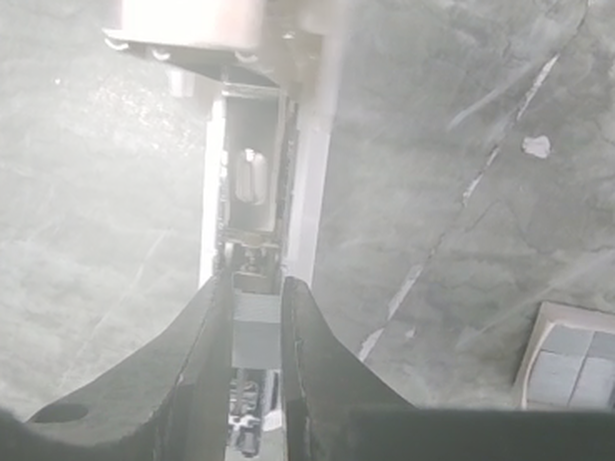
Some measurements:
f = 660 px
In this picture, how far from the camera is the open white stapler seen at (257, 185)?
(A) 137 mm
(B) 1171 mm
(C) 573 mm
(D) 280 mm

A

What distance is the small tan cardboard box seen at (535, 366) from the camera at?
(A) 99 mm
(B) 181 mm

B

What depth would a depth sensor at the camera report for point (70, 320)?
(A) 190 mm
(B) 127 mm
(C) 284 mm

A

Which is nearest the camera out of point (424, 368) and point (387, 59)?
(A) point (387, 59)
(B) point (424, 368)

A

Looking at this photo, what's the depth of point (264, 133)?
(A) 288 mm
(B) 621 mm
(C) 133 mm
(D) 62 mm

C

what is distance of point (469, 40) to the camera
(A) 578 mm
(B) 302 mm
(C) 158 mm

C

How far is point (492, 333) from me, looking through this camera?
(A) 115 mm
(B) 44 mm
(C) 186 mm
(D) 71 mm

C

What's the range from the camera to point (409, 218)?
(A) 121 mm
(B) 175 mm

B

